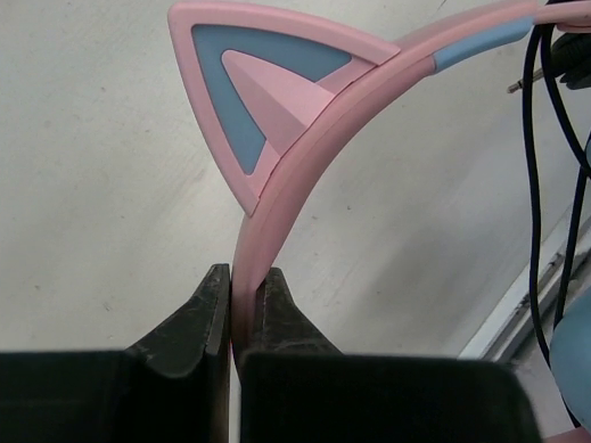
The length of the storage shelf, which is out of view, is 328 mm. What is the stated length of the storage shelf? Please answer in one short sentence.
The stated length of the storage shelf is 328 mm.
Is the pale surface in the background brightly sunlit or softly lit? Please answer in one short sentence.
The pale surface is softly lit.
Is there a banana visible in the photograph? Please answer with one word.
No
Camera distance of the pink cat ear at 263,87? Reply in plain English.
The estimated depth of the pink cat ear at 263,87 from the camera is 10.4 centimetres.
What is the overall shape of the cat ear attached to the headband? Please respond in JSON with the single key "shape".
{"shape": "triangular"}
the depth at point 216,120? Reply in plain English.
The distance from the camera to point 216,120 is 10.7 centimetres.
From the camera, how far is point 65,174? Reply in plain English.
Point 65,174 sits 27.3 centimetres from the camera.
